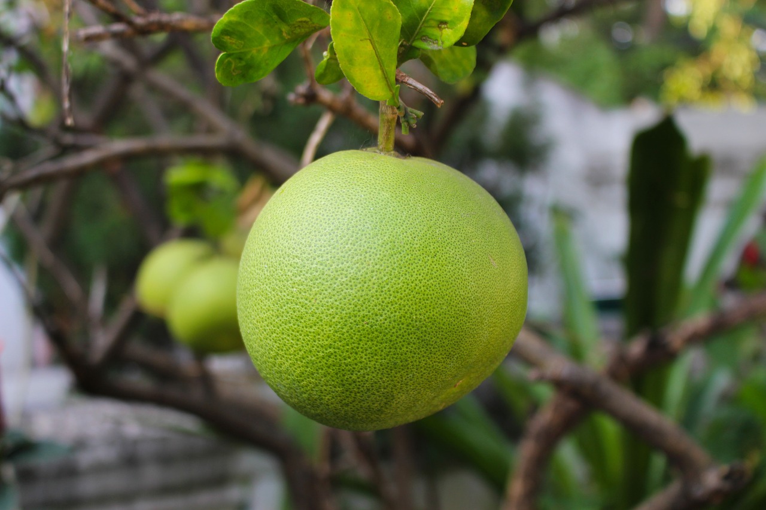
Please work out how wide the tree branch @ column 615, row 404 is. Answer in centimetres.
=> 2.0cm.
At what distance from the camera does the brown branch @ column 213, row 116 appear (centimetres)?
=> 72.7cm.
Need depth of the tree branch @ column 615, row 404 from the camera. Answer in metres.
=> 0.608m.
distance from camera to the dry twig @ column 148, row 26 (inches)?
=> 18.2in.
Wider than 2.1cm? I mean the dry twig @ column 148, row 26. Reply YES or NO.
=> NO.
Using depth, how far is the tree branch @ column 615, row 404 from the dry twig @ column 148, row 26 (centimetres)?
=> 39.2cm.
